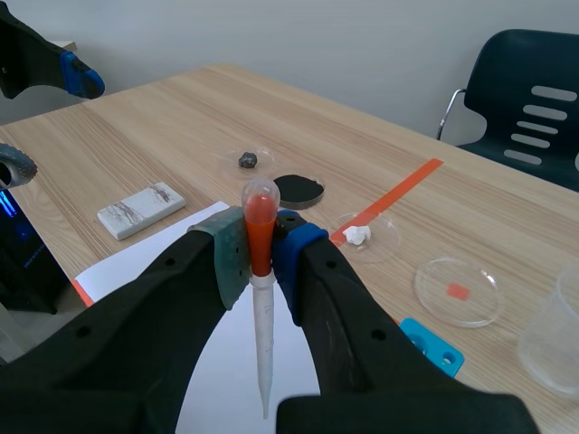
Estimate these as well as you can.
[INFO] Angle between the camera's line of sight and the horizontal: 41°
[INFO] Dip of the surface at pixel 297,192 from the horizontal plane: 2°
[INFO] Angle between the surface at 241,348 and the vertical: 90°
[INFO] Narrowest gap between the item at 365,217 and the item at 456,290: 5.1 in
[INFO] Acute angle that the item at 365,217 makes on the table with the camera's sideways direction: 44°
